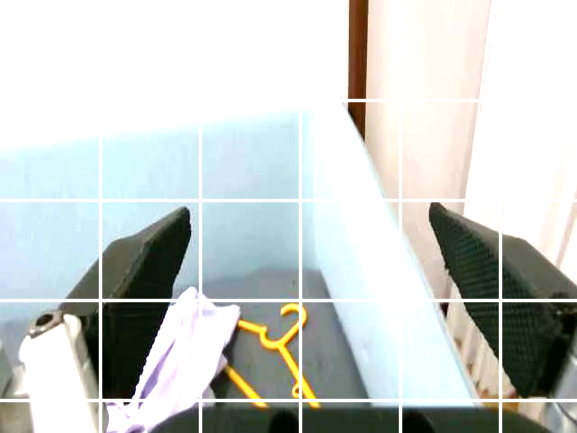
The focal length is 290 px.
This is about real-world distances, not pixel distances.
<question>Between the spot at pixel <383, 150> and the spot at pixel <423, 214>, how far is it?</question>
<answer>My estimate is 284 millimeters.</answer>
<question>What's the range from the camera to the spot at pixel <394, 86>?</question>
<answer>Somewhere near 854 millimeters.</answer>
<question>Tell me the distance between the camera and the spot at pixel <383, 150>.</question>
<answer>943 millimeters or so.</answer>
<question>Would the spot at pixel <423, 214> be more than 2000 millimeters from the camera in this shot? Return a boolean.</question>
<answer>False</answer>
